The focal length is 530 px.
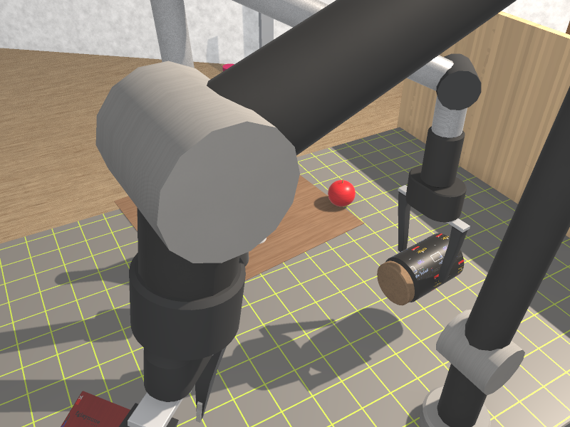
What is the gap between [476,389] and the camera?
693mm

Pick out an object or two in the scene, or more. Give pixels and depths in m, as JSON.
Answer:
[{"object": "jar", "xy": [416, 270], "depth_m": 0.822}]

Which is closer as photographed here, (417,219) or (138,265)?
(138,265)

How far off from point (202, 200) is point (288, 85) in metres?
0.07

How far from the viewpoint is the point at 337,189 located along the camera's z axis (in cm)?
119.5

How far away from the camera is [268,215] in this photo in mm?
261

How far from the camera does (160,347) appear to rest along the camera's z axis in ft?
0.98

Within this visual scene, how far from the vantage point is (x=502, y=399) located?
83.2 centimetres

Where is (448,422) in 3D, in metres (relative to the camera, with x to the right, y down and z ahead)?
(0.233, 0.298, 0.754)

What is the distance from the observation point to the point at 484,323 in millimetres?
638

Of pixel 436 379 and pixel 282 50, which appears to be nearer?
pixel 282 50

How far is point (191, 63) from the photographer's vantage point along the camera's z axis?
2.272ft

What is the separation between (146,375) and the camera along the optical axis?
317 millimetres

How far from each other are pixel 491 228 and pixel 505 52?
385 millimetres

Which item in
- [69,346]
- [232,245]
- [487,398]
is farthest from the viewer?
[69,346]

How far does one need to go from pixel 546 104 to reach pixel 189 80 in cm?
104.5

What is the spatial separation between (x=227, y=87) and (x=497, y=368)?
537mm

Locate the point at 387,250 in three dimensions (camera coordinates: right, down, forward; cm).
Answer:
(21.5, 7.9, 111.0)
